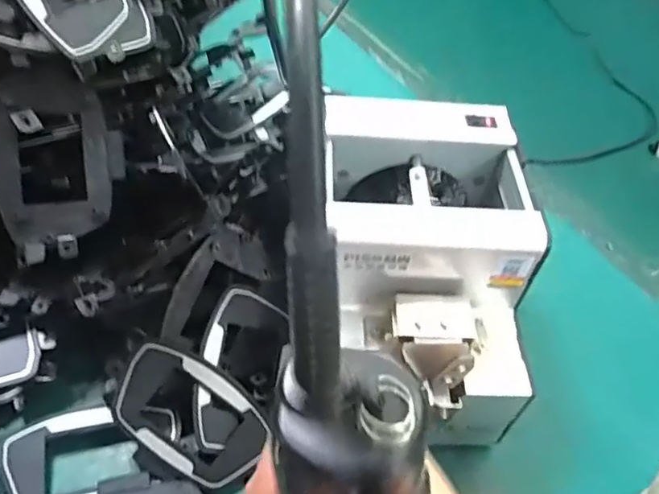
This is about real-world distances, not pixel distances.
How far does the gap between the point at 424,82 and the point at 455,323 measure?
0.416 metres

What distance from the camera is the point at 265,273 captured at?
1.311ft

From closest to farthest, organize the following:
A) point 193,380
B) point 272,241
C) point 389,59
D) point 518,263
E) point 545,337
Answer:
1. point 518,263
2. point 193,380
3. point 272,241
4. point 545,337
5. point 389,59

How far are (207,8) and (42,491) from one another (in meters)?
0.339

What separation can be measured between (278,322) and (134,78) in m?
0.184

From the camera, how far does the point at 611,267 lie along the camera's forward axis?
0.498 metres

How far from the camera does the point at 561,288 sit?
0.472 m

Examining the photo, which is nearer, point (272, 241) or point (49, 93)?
point (49, 93)

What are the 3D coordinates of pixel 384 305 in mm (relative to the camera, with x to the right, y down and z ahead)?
(33, 35, 350)

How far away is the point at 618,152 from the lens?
618 millimetres

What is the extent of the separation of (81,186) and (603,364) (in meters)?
0.393

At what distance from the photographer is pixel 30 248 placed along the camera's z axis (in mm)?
328

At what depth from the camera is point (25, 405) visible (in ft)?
1.219

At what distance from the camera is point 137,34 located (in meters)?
0.366

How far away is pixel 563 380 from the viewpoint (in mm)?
442

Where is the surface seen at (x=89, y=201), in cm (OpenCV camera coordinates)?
(-14.2, -2.7, 34.7)

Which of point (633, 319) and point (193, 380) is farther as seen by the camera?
point (633, 319)

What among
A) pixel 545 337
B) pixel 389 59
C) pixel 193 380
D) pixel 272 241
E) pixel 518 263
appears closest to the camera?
pixel 518 263

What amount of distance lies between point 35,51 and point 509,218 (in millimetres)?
289

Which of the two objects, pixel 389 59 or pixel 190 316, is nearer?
pixel 190 316

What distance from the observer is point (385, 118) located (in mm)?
376

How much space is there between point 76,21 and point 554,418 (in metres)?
0.412

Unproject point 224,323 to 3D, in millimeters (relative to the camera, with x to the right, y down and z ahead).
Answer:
(-68, 49, 380)
